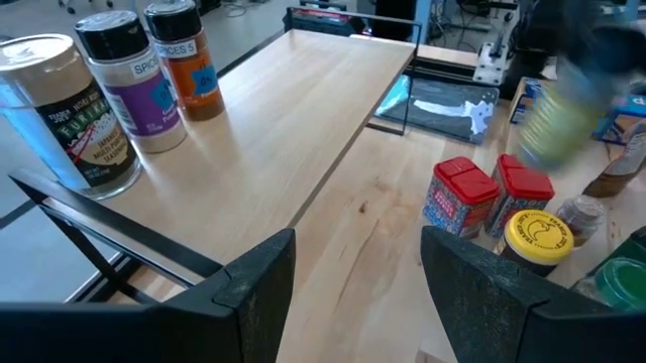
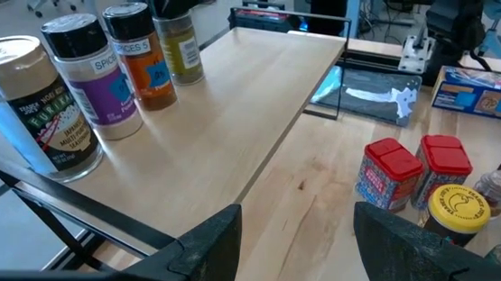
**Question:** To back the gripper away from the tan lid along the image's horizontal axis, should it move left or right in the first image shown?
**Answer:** Right

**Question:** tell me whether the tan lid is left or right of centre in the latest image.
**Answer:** Left

